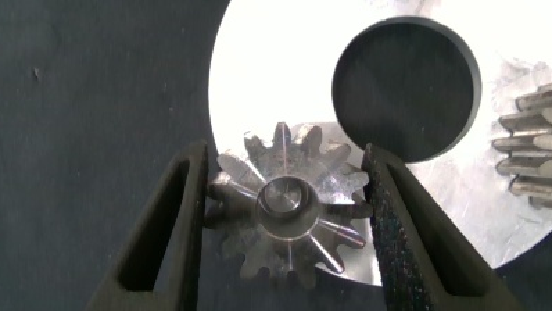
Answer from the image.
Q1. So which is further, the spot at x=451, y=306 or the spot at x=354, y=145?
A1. the spot at x=354, y=145

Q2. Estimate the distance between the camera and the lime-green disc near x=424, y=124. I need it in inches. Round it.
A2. not in view

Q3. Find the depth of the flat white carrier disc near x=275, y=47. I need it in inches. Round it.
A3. 6 in

